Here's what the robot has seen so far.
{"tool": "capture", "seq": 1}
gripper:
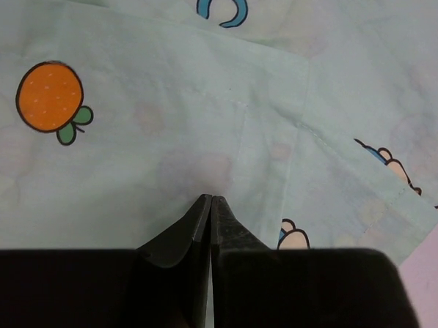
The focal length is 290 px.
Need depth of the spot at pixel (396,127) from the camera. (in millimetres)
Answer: 150
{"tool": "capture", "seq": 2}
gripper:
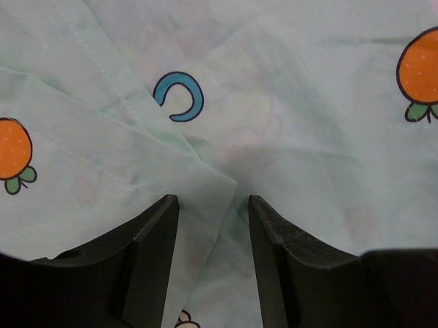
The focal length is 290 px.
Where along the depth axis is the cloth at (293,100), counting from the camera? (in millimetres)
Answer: 137
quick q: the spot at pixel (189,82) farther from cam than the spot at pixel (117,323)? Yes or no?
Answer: yes
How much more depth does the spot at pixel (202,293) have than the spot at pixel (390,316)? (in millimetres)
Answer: 124
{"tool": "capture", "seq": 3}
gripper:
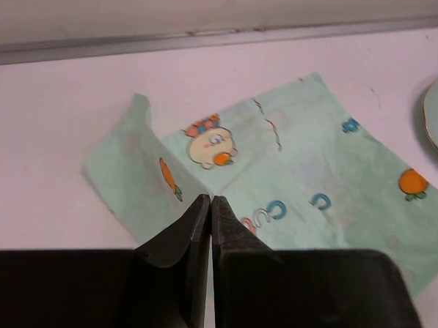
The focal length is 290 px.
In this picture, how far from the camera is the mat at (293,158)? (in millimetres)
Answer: 444
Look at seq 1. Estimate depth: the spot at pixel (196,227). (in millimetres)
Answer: 98
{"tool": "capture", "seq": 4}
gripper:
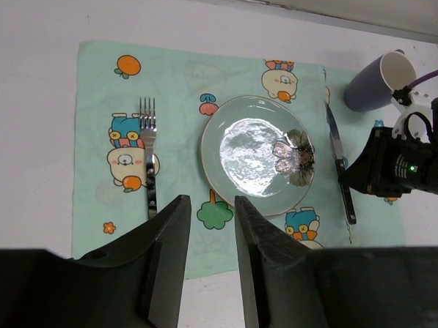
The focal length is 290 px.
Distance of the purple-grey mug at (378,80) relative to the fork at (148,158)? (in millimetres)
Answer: 392
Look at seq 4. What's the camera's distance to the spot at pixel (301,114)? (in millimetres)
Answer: 522
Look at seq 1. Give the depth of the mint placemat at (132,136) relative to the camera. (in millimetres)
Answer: 139
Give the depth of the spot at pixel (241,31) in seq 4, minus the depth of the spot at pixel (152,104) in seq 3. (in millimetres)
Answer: 79
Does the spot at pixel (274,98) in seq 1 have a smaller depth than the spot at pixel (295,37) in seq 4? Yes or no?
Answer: yes
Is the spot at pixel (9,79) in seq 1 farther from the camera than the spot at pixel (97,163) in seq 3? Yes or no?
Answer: no
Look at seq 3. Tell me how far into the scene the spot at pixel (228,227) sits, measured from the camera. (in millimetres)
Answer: 98
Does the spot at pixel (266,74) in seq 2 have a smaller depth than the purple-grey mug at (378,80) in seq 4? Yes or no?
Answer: yes
